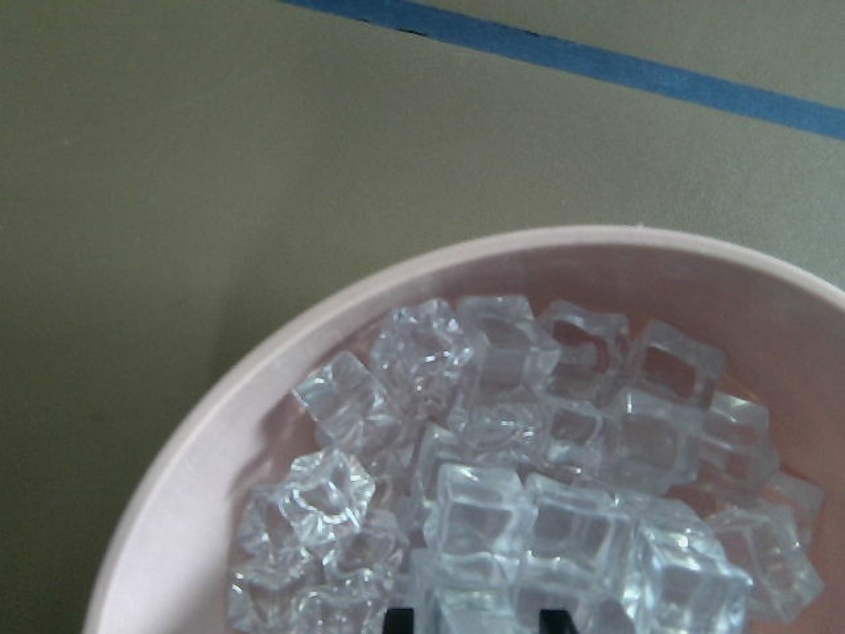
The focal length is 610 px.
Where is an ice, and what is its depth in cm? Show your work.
Pixel: (590, 337)
Opposite edges: (568, 398), (588, 311)
Size in pixels = sqrt((588 - 568)**2 + (398 - 311)**2) = 89 px
Physical size ~ 2.5 cm
Distance = focal length * physical size / size in pixels = 610 * 2.5 / 89 = 17.1 cm
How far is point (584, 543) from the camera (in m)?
0.161
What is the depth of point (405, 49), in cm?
20.4
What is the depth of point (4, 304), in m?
0.206
